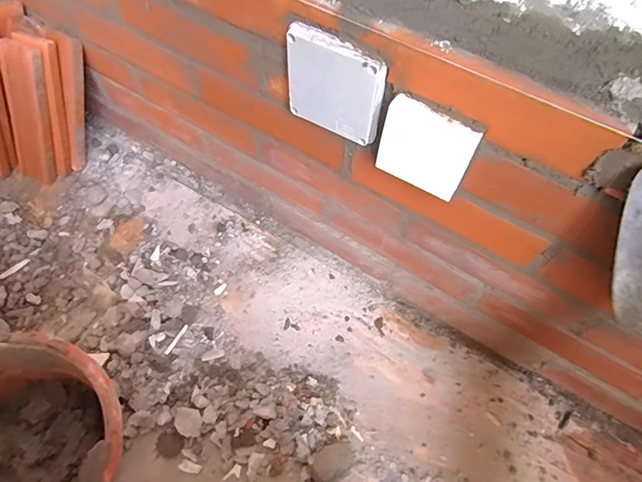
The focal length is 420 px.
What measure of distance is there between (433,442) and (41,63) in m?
0.796

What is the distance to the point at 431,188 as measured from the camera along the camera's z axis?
0.433 metres

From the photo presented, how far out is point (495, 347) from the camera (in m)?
0.625

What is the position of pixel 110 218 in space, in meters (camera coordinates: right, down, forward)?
(-0.360, -0.038, 0.714)

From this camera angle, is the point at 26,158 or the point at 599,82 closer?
the point at 599,82

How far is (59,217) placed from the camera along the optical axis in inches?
28.27

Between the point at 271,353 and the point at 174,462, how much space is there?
0.605ft

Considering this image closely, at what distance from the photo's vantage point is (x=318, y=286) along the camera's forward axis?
2.213ft

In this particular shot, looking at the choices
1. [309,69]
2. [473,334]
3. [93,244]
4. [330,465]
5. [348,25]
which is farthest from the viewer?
[93,244]

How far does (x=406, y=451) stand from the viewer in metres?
0.556

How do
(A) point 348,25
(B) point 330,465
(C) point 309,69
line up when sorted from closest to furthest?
(A) point 348,25
(C) point 309,69
(B) point 330,465

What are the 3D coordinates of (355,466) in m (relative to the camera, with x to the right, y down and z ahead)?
(0.046, 0.295, 0.547)

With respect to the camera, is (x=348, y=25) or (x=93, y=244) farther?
(x=93, y=244)

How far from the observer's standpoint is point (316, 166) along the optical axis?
21.68 inches

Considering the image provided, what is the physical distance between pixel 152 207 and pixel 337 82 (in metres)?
0.463

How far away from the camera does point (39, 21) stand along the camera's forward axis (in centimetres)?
67.8

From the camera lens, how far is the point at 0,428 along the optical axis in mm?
480

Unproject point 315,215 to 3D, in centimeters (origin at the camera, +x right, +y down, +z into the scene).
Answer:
(-0.9, -4.0, 64.6)

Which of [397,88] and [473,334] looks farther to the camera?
[473,334]

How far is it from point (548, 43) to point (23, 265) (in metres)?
0.754

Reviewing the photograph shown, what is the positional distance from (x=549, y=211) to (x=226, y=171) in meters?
0.497

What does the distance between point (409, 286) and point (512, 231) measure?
0.222 m

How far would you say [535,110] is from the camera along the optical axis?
0.326 m
